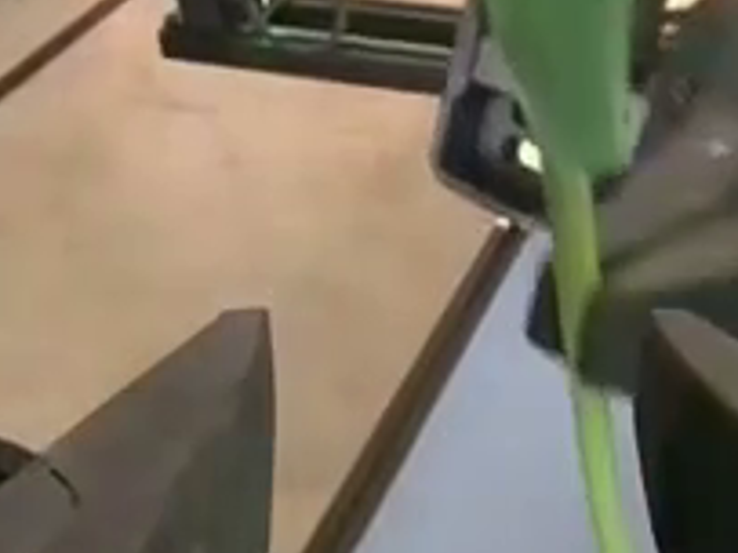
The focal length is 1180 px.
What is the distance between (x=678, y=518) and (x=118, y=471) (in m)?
0.046

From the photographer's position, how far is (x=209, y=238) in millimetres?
2073

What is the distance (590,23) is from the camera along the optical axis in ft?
0.345

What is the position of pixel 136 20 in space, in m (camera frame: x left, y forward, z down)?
(0.574, 2.844, -0.633)

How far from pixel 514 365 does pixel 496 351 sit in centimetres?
1.1

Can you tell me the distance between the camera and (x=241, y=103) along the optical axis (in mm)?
2455

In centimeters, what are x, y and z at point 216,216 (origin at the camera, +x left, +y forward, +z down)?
(27.7, 212.4, -11.2)

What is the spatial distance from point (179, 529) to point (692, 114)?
12.2 cm

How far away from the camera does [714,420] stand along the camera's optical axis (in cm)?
8.7

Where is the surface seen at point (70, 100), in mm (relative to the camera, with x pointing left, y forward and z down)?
(657, 2551, -390)

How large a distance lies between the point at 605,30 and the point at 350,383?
1.647 metres

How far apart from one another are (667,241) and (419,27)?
601 mm

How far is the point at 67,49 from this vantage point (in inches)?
108.65

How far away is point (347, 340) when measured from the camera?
5.991 ft

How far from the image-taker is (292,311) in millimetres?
1893

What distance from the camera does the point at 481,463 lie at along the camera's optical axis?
460 mm

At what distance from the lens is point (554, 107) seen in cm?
11.2

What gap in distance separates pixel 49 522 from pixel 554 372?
439 millimetres
